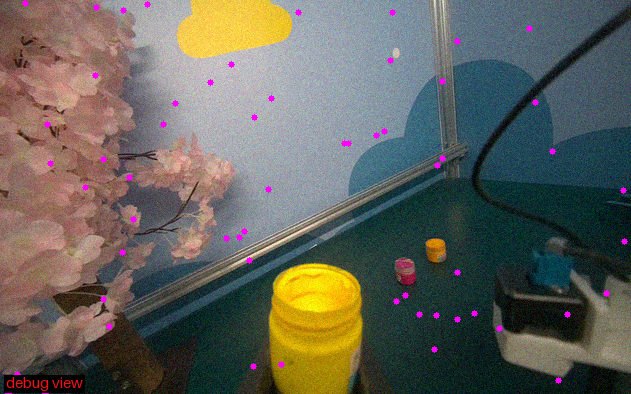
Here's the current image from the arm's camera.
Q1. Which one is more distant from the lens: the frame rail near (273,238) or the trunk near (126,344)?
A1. The frame rail

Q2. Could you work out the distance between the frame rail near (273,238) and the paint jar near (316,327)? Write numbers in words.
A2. Fifty-one centimetres

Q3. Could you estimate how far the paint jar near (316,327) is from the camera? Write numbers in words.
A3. Six centimetres

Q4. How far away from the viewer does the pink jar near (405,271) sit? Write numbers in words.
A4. Thirty-eight centimetres

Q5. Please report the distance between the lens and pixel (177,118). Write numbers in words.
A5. Forty-seven centimetres

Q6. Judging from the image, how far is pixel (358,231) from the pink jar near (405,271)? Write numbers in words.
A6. Twenty-three centimetres

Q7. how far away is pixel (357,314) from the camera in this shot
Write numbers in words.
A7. Seven centimetres

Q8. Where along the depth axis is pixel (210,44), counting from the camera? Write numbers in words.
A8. Forty-six centimetres

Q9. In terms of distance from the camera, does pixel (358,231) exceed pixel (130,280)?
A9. Yes

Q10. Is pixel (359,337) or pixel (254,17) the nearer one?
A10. Pixel (359,337)

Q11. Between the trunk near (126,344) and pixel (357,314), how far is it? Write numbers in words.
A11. Forty-one centimetres

